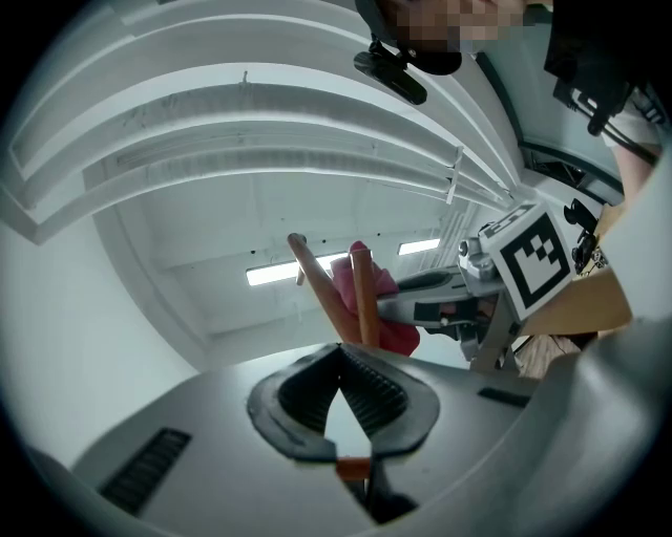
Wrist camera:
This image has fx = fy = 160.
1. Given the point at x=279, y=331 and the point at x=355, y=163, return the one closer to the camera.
the point at x=355, y=163
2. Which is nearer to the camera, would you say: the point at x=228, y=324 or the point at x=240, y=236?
the point at x=240, y=236
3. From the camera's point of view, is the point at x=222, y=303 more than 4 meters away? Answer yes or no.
no
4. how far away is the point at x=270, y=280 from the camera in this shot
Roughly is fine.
1.6 meters
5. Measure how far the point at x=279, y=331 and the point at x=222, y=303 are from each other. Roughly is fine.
1.1 meters
